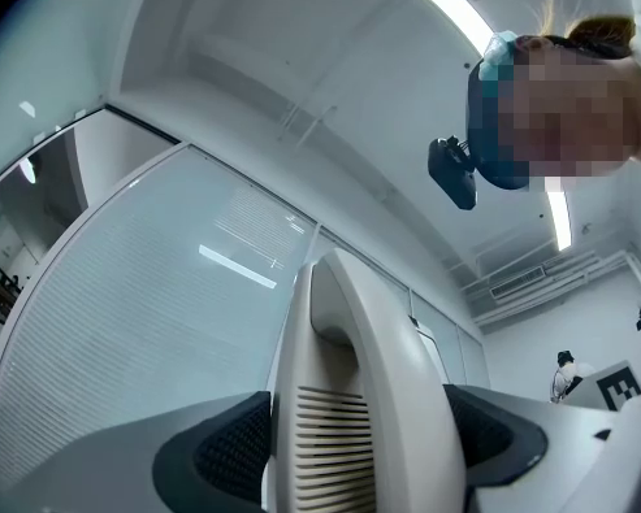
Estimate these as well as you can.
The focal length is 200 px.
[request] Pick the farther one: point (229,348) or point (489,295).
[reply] Point (489,295).
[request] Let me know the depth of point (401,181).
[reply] ~2.05 m.
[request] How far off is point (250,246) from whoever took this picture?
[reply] ~1.09 m.
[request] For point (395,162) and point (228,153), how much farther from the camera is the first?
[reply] ~0.57 m.
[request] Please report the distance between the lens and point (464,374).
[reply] ~1.59 m.
